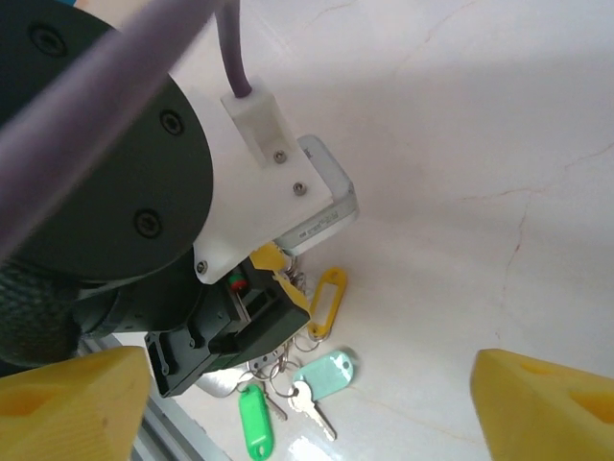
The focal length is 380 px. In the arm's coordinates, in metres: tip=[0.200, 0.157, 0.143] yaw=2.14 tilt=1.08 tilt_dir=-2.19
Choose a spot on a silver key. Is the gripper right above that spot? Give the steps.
Silver key: pixel (312, 408)
Going straight down, the gripper lands at: (460, 398)
Offset right in the image: about -0.090 m
Offset up in the image: about -0.002 m
Image right, in the arm's axes = (cos(yaw), sin(yaw)) = (cos(2.14), sin(2.14)) = (-0.539, 0.842)
Image up, in the arm's axes = (-sin(yaw), cos(yaw)) = (-0.842, -0.539)
Move = offset right * image right + offset up * image up = -0.090 * (-0.539, 0.842) + (-0.002) * (-0.842, -0.539) = (0.050, -0.075) m
Goal = tip + move = (0.200, 0.157) + (0.050, -0.075) = (0.250, 0.082) m
Distance to move = sqrt(0.050^2 + (-0.075)^2) = 0.090 m
Lined up (within 0.02 m)? 0.090 >= 0.02, so no
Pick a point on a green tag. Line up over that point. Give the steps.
Green tag: pixel (254, 423)
Going straight down, the gripper lands at: (460, 398)
Offset right in the image: about -0.135 m
Offset up in the image: about -0.009 m
Image right, in the arm's axes = (cos(yaw), sin(yaw)) = (cos(2.14), sin(2.14)) = (-0.539, 0.842)
Image up, in the arm's axes = (-sin(yaw), cos(yaw)) = (-0.842, -0.539)
Move = offset right * image right + offset up * image up = -0.135 * (-0.539, 0.842) + (-0.009) * (-0.842, -0.539) = (0.080, -0.109) m
Goal = tip + move = (0.200, 0.157) + (0.080, -0.109) = (0.280, 0.048) m
Distance to move = sqrt(0.080^2 + (-0.109)^2) = 0.135 m
Lined up before the move (within 0.02 m)? 0.135 >= 0.02, so no
